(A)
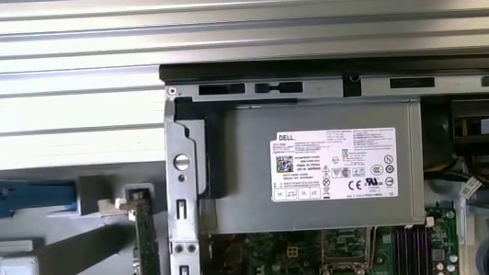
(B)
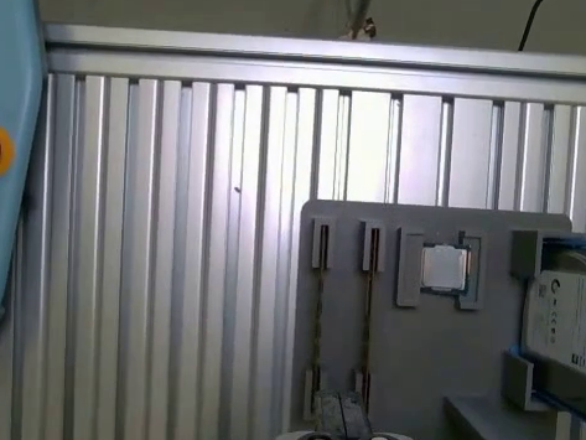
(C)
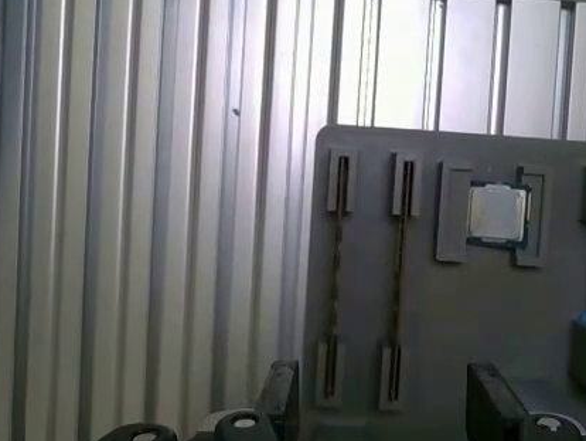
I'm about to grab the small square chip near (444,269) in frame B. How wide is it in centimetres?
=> Approximately 3cm.
